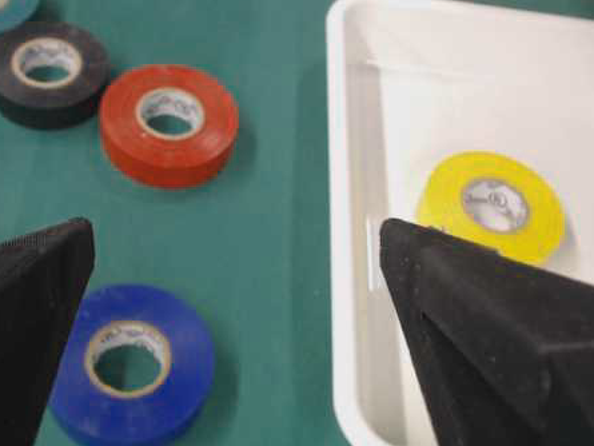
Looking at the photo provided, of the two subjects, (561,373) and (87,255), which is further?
(87,255)

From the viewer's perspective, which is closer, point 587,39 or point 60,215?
point 60,215

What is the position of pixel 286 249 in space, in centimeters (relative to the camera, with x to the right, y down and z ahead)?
(-0.5, 1.3, 43.8)

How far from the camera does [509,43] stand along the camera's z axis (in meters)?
0.516

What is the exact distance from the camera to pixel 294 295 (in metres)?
0.424

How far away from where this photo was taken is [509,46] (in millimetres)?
517

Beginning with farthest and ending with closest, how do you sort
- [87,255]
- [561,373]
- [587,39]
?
[587,39] > [87,255] > [561,373]

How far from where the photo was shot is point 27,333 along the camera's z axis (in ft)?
0.407

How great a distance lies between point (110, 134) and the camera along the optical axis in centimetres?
43.5

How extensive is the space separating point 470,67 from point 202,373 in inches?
10.47

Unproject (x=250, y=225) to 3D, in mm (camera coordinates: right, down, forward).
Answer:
(-24, 1, 442)

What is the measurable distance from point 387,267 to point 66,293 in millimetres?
56

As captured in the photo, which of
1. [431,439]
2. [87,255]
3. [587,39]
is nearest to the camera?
[87,255]

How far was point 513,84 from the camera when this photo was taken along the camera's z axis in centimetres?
53.4

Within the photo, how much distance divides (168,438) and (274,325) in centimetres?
7.9

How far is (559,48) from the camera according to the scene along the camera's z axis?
1.704ft

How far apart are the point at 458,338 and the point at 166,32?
42.3cm

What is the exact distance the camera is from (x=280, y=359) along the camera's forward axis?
40.3 cm

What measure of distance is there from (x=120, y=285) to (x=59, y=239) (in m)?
0.262

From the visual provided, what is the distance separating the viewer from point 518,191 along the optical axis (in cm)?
46.0

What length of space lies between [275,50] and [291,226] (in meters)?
0.127

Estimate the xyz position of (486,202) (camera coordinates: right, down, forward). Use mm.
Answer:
(100, -11, 460)

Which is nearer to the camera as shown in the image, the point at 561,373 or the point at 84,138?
the point at 561,373
